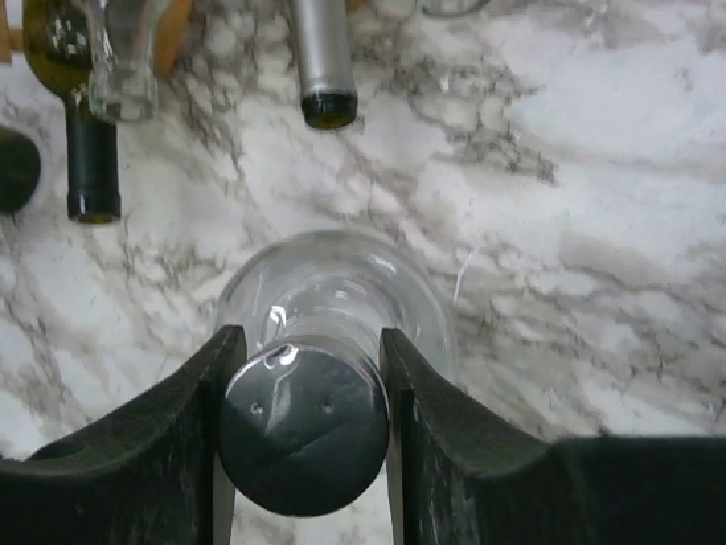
Operator: Work out how far the black cap @ [304, 430] is from the camera's viewpoint.
Robot: 11.0 centimeters
Operator: Point [649, 160] is less than 20 centimeters from camera, true?
Robot: nope
Operator: what depth is point [49, 371] at
Robot: 42.6 centimeters
Operator: Depth to point [359, 537], please.
Robot: 33.3 centimeters
Operator: how far apart point [464, 320] and the black cap @ [304, 430]
Robot: 23.0 centimeters
Operator: Would you say point [464, 320] sits under 63 centimeters away from the camera?
Robot: yep
